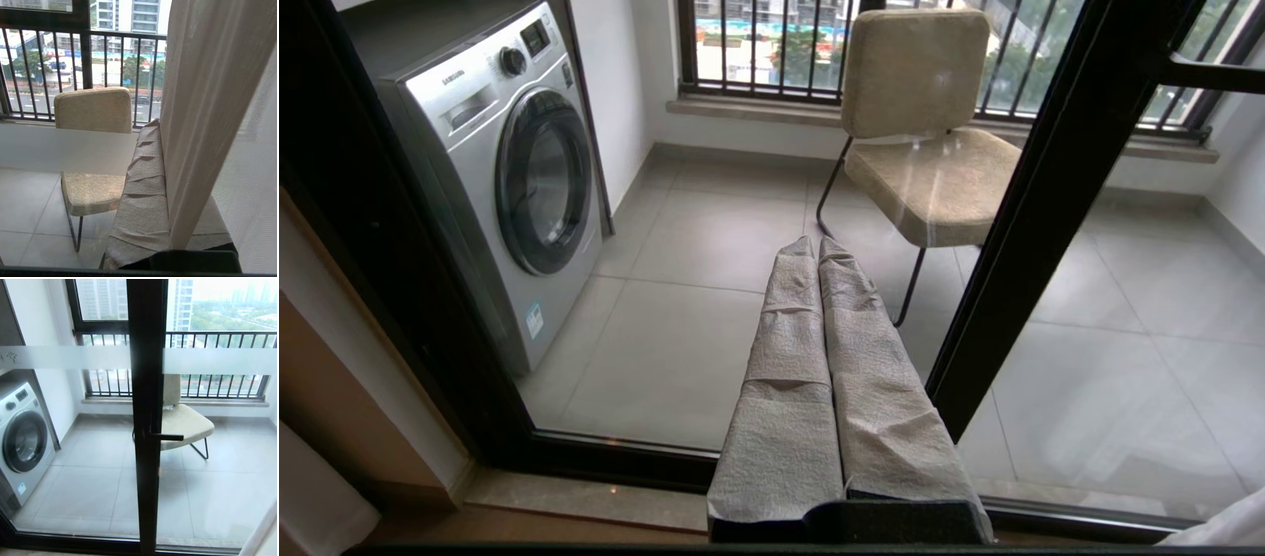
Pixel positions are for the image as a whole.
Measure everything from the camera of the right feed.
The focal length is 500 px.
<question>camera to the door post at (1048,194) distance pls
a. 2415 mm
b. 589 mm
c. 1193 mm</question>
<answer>b. 589 mm</answer>
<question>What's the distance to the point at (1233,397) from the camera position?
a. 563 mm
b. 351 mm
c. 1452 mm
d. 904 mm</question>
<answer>c. 1452 mm</answer>
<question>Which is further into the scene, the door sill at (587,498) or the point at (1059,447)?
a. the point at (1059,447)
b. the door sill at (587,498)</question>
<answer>a. the point at (1059,447)</answer>
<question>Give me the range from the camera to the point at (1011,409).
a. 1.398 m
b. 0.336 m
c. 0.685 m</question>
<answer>a. 1.398 m</answer>
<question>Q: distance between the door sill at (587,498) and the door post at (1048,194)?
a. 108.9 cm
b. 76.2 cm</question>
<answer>a. 108.9 cm</answer>
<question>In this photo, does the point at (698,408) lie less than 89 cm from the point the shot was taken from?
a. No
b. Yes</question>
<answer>a. No</answer>
